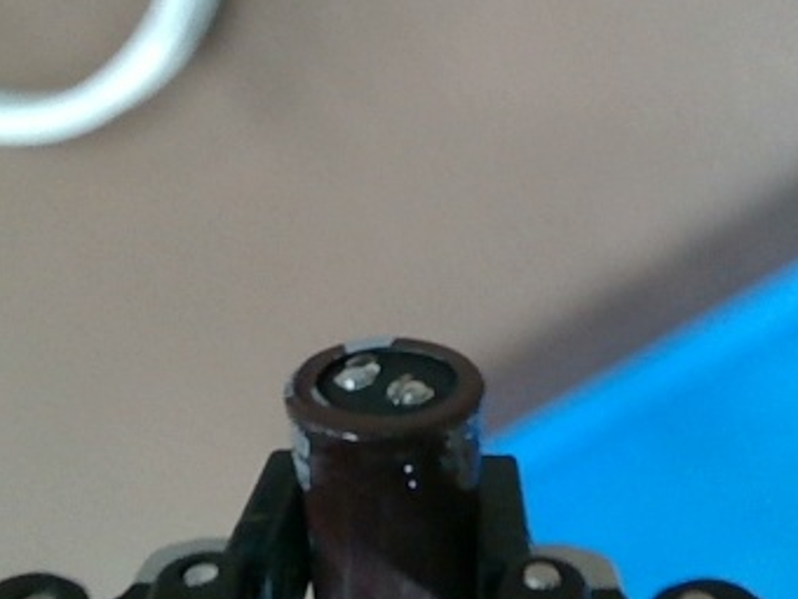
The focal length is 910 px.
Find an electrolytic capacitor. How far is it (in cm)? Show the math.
Position in the image: (381, 407)
Endpoints: (310, 542), (477, 542)
Span in pixels = 477 − 310 = 167 px
Actual span ≈ 2.5 cm
Distance = focal length × actual span / span in pixels = 910 × 2.5 / 167 = 13.6 cm
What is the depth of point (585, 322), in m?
0.325
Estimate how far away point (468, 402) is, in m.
0.134
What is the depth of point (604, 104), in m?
0.300
